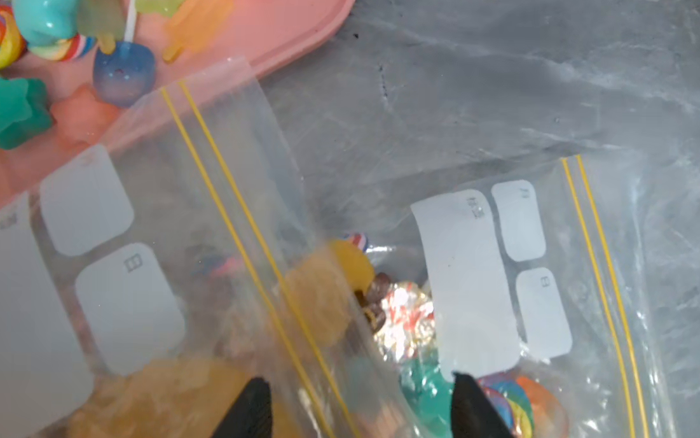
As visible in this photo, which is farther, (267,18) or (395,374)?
(267,18)

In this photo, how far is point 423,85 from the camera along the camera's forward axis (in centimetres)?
16.9

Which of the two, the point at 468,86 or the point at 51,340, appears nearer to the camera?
the point at 51,340

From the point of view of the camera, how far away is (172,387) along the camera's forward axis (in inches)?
4.51

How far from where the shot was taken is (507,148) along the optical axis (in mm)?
172

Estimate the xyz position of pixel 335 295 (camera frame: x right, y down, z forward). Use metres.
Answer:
(-0.004, 0.020, 0.127)

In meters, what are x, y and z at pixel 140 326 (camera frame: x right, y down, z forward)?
(-0.052, 0.024, 0.112)

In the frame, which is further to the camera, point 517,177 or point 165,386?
point 517,177

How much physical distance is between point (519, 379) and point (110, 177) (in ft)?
0.443

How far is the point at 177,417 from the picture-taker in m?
0.115

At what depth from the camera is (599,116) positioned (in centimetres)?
17.7

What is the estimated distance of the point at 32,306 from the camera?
10.9 cm

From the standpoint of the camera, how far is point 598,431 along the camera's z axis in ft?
0.518

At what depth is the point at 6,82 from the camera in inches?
5.42

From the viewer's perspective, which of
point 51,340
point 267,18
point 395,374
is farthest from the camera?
point 267,18

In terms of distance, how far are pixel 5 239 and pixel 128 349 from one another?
0.040 metres

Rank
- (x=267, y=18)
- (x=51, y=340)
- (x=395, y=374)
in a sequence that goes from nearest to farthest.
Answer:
(x=51, y=340) → (x=395, y=374) → (x=267, y=18)

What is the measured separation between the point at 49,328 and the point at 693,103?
0.249 metres

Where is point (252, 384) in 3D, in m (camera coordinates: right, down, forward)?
(-0.020, 0.031, 0.094)

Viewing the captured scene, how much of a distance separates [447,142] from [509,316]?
6.5cm

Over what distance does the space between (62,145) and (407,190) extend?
4.83 inches

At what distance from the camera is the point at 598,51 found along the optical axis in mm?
180

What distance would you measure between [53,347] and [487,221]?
125 millimetres
